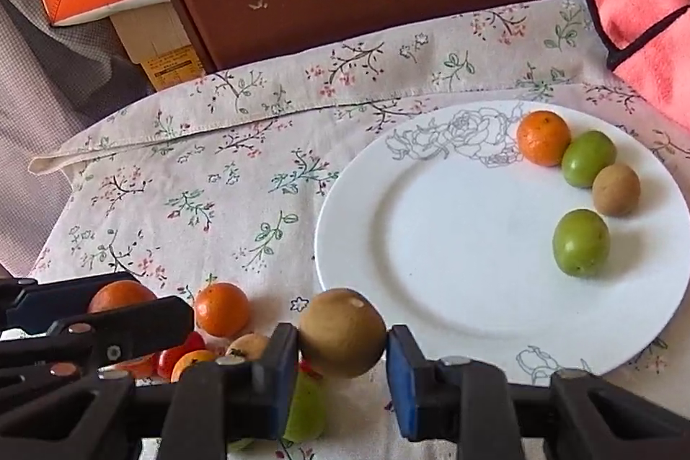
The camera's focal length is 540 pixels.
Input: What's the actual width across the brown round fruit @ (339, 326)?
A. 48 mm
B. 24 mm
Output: B.
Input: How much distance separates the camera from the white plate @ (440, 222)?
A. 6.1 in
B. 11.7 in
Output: B.
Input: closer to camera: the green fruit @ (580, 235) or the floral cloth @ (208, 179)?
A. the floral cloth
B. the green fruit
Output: B.
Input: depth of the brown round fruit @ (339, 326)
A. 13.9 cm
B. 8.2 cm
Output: A.
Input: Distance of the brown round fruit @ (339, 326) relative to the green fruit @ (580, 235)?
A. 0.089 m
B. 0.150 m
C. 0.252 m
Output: B.
